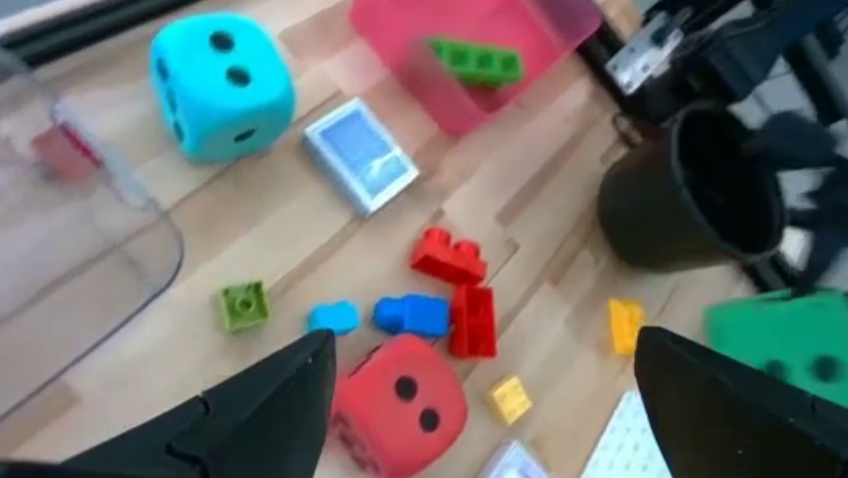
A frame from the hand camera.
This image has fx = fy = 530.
I'm about to grab the teal die at column 222, row 80. How wide is it? Answer in inches. Reply in plain English.
I'd estimate 3.9 inches.
Planning a pinch grasp on the green block at column 245, row 302: how wide is it? Answer in inches. Reply in plain English.
Around 1.3 inches, I'd say.
i need the depth for the pink tray
Answer in inches. Reply in plain English.
Its depth is about 25.7 inches.
